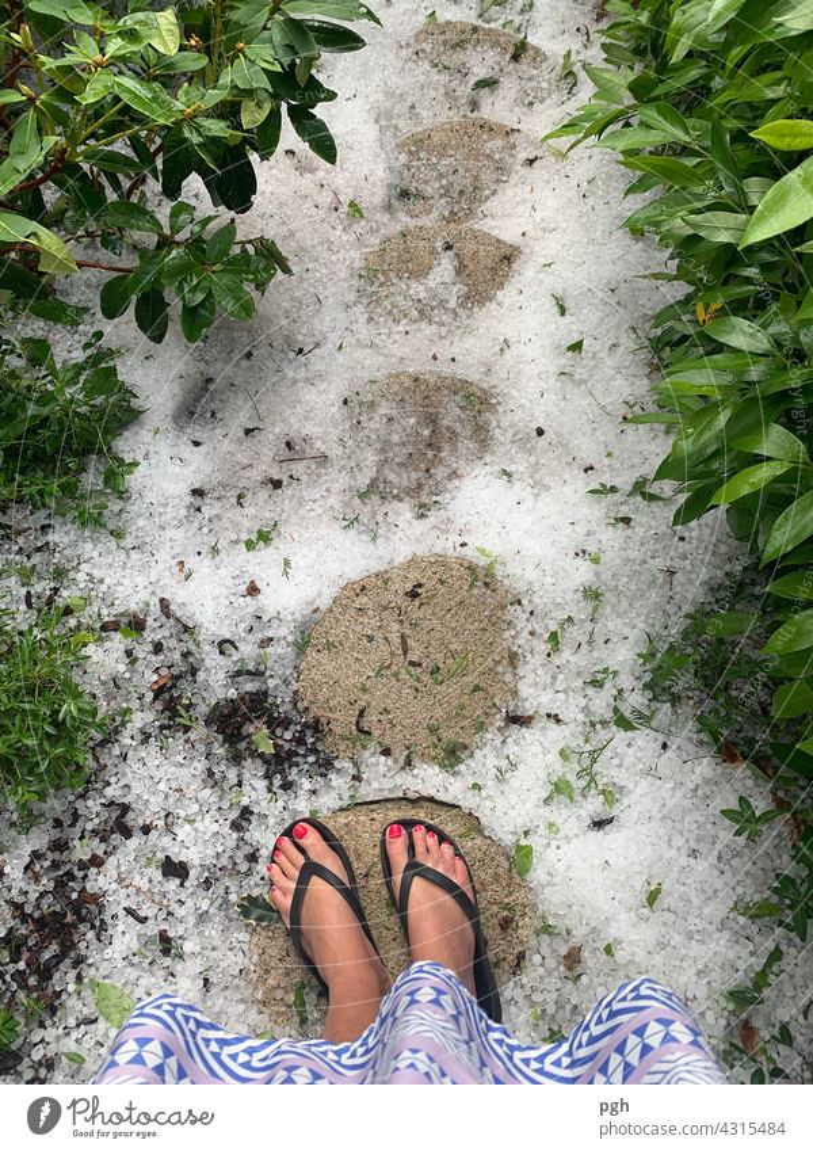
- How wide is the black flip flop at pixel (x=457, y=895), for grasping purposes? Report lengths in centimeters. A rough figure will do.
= 8
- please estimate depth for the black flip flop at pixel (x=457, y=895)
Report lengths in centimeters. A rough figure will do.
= 118
